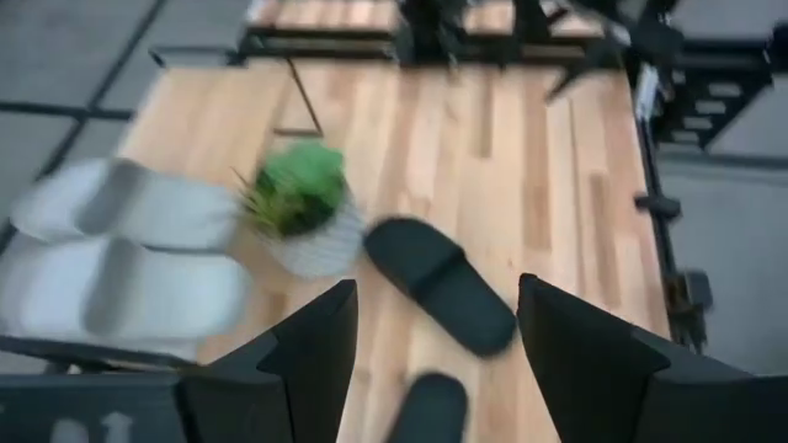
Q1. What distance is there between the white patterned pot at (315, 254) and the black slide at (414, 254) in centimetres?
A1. Best guess: 12.3 cm.

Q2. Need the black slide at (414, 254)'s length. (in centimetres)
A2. I make the black slide at (414, 254) about 23.0 cm.

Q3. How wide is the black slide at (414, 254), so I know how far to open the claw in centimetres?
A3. Close to 8.7 cm.

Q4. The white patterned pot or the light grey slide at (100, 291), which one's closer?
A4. The light grey slide is closer to the camera.

